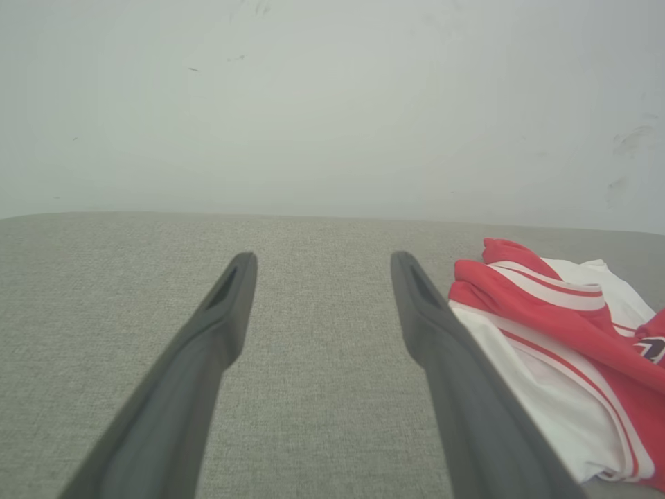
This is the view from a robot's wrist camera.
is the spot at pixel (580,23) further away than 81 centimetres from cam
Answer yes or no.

no

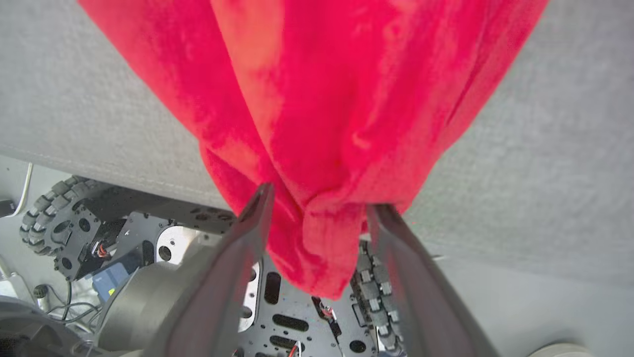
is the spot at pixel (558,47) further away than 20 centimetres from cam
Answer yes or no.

no

